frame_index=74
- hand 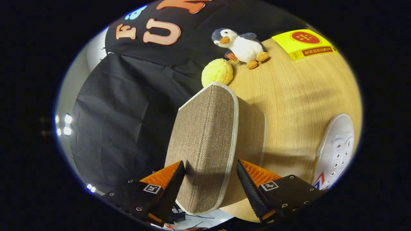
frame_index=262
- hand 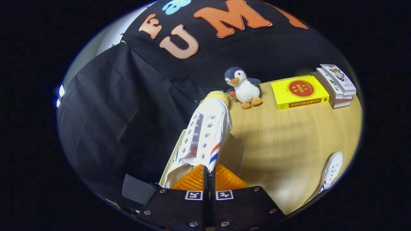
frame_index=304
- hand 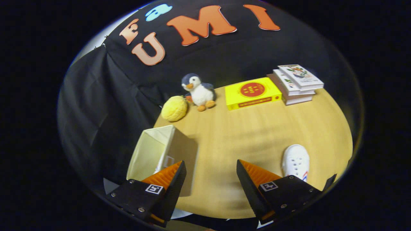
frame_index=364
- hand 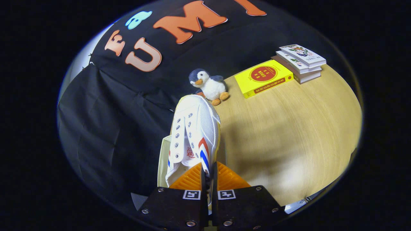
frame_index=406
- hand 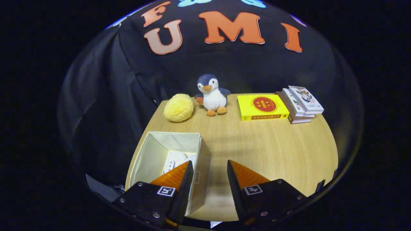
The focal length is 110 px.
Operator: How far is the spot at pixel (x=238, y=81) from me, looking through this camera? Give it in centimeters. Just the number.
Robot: 66.7
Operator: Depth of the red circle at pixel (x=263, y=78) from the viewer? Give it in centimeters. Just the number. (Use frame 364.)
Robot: 39.7
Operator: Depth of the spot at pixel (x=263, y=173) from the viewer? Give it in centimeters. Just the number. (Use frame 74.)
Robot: 9.3
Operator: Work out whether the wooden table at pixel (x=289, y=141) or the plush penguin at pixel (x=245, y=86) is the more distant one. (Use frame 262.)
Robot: plush penguin
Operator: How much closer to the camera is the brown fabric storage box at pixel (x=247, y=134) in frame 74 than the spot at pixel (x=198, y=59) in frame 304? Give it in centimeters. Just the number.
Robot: 42.1
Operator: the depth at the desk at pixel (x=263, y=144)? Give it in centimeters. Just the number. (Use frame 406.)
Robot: 38.5
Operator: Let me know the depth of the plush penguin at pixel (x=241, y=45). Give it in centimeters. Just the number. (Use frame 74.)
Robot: 27.0
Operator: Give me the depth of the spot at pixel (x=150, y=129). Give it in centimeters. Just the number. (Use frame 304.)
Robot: 38.3
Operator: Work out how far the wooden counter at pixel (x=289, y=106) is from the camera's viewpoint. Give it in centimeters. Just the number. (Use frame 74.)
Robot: 19.7
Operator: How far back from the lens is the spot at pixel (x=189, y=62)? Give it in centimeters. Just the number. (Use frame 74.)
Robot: 82.2
